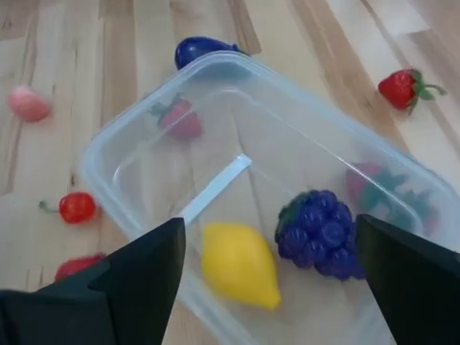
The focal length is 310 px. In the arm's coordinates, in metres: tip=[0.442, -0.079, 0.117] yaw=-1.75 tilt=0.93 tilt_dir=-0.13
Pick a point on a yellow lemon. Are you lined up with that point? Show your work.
Yellow lemon: at (237, 264)
Where the gripper would land if it went straight down: (267, 287)
Offset right in the image ≈ -0.016 m
Offset up in the image ≈ 0.012 m
Image right, in the arm's axes = (cos(yaw), sin(yaw)) = (cos(-1.75), sin(-1.75)) = (-0.178, -0.984)
Image up, in the arm's axes = (-sin(yaw), cos(yaw)) = (0.984, -0.178)
Move = offset right × image right + offset up × image up = -0.016 × (-0.178, -0.984) + 0.012 × (0.984, -0.178) = (0.015, 0.014) m
New position = tip + move = (0.442, -0.079) + (0.015, 0.014) = (0.457, -0.065) m
Distance to move = √(0.015² + 0.014²) = 0.021 m
Lined up (within 0.02 m)? 0.021 ≥ 0.02, so no
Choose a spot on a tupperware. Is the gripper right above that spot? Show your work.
Tupperware: at (380, 182)
Where the gripper would land if it went straight down: (267, 287)
Offset right in the image ≈ 0.066 m
Offset up in the image ≈ 0.047 m
Image right, in the arm's axes = (cos(yaw), sin(yaw)) = (cos(-1.75), sin(-1.75)) = (-0.178, -0.984)
Image up, in the arm's axes = (-sin(yaw), cos(yaw)) = (0.984, -0.178)
Move = offset right × image right + offset up × image up = 0.066 × (-0.178, -0.984) + 0.047 × (0.984, -0.178) = (0.034, -0.073) m
New position = tip + move = (0.442, -0.079) + (0.034, -0.073) = (0.476, -0.152) m
Distance to move = √(0.034² + (-0.073)²) = 0.081 m
Lined up (within 0.02 m)? 0.081 ≥ 0.02, so no
